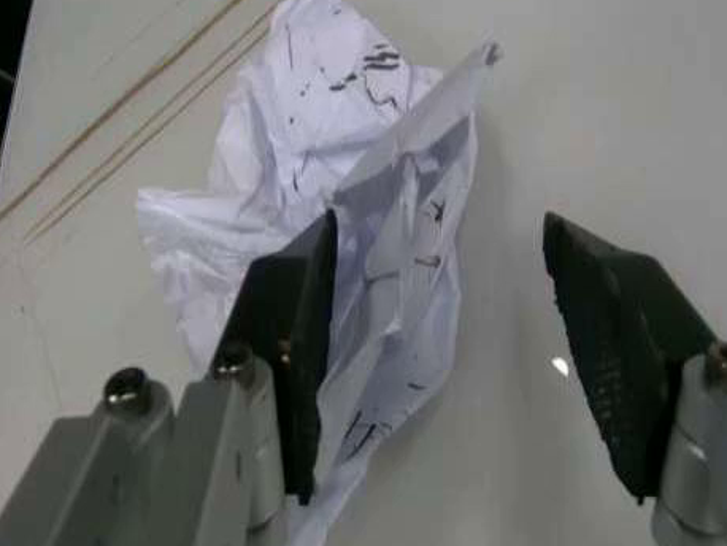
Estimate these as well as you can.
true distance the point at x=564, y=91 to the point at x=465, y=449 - 9.1 cm
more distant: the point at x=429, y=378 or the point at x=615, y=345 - the point at x=429, y=378
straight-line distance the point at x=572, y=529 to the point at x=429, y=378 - 4.6 cm
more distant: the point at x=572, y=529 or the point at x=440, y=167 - the point at x=440, y=167
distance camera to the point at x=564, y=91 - 16.3 cm
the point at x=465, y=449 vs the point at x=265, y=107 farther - the point at x=265, y=107
